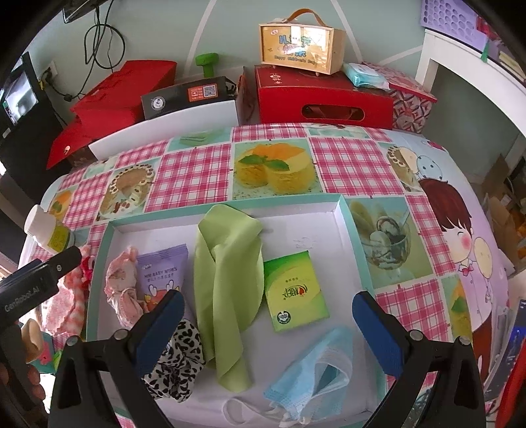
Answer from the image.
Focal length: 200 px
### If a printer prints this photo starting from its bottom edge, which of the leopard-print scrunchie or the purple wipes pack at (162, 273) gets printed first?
the leopard-print scrunchie

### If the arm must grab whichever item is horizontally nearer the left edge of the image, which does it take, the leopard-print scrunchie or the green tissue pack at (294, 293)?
the leopard-print scrunchie

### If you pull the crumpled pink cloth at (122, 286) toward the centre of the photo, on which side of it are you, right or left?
right

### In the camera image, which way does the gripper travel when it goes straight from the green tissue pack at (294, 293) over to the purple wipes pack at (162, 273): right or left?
left

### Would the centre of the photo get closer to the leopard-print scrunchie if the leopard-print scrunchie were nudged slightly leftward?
no

